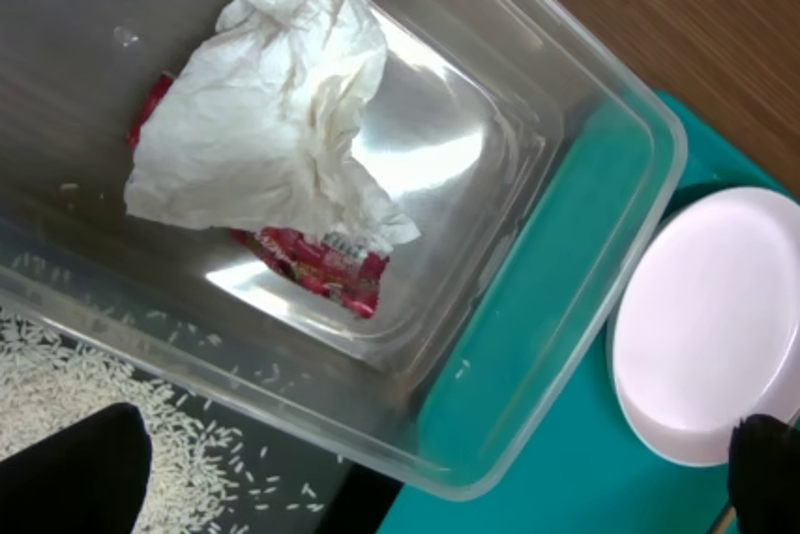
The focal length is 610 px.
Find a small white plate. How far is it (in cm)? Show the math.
Position in the image: (722, 325)
Edges: (661, 453), (788, 199)
Size in the image = √((788 − 661)² + (453 − 199)²) = 284 px
Actual size ≈ 18.8 cm
Distance from the camera = focal length × actual size / size in the image = 610 × 18.8 / 284 = 40.4 cm
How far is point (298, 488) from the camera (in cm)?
33.0
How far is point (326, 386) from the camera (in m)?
0.326
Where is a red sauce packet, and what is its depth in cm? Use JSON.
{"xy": [330, 267], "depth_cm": 27.5}
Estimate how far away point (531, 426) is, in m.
0.252
